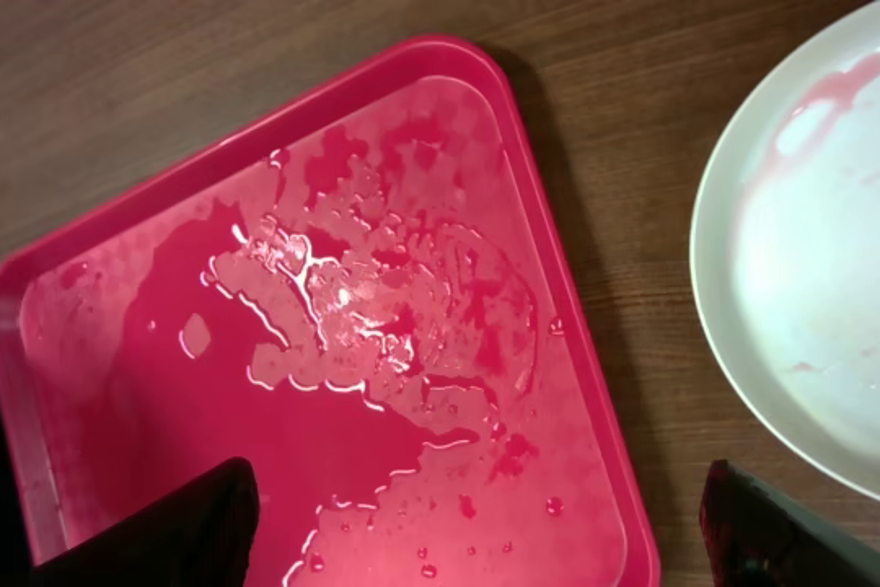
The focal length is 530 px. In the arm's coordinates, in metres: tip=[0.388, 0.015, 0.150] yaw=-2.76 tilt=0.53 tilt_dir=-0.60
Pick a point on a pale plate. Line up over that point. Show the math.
Pale plate: pixel (875, 263)
Spot straight below the gripper: (582, 371)
Error right in the image ≈ 0.112 m
Error up in the image ≈ 0.048 m
Image right, in the arm's axes = (cos(yaw), sin(yaw)) = (cos(-2.76), sin(-2.76)) = (-0.928, -0.372)
Image up, in the arm's axes = (-sin(yaw), cos(yaw)) = (0.372, -0.928)
Move = error right × image right + error up × image up = 0.112 × (-0.928, -0.372) + 0.048 × (0.372, -0.928) = (-0.086, -0.086) m
Target = tip + move = (0.388, 0.015) + (-0.086, -0.086) = (0.302, -0.071) m
Distance to move = √((-0.086)² + (-0.086)²) = 0.122 m
Lined up to begin with (within 0.02 m)? 0.122 ≥ 0.02, so no
